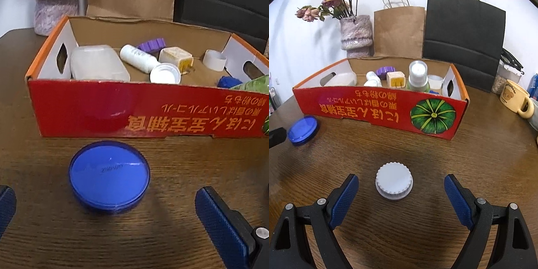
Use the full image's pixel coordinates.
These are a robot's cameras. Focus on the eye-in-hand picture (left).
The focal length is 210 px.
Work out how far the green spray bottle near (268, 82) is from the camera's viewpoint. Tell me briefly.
Approximately 186 millimetres.
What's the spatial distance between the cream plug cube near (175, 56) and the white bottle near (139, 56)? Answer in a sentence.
It comes to 57 millimetres.
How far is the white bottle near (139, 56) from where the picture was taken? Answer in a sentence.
The white bottle near (139, 56) sits about 311 millimetres away.
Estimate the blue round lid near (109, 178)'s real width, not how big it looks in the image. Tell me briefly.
Close to 66 millimetres.
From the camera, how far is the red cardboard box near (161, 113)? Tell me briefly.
About 190 millimetres.
